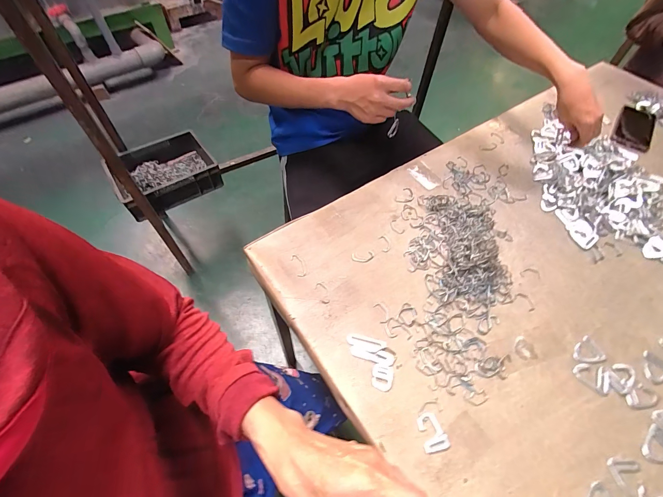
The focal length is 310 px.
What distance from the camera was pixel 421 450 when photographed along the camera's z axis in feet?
1.262

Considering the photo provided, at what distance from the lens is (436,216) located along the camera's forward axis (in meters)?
0.595

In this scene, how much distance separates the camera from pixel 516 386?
429mm

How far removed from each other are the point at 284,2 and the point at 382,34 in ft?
0.793

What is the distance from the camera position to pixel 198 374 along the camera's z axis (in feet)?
1.019

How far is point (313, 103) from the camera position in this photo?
0.618 m

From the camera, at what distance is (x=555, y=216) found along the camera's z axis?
24.44 inches

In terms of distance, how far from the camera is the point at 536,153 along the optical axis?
726 mm

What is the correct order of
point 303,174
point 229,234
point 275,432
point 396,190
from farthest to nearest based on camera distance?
point 229,234, point 303,174, point 396,190, point 275,432

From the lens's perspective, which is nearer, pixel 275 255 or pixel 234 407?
pixel 234 407

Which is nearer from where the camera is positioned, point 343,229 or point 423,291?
point 423,291

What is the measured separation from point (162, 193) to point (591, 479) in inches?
49.58

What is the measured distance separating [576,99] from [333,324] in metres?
0.611

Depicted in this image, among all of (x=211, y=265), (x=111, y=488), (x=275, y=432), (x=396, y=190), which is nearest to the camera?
(x=111, y=488)

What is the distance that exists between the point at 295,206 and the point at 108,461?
60.0 centimetres

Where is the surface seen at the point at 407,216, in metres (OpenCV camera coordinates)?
(0.144, -0.061, 0.596)

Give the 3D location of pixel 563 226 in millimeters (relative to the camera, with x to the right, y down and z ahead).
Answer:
(449, -42, 604)

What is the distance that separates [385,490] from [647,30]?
153.4 cm

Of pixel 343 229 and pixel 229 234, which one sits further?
pixel 229 234

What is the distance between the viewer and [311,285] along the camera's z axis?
501 mm

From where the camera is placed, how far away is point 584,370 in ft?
1.465

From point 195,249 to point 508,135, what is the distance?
4.403 ft

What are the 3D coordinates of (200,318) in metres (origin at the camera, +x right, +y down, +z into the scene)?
(-0.146, 0.078, 0.350)
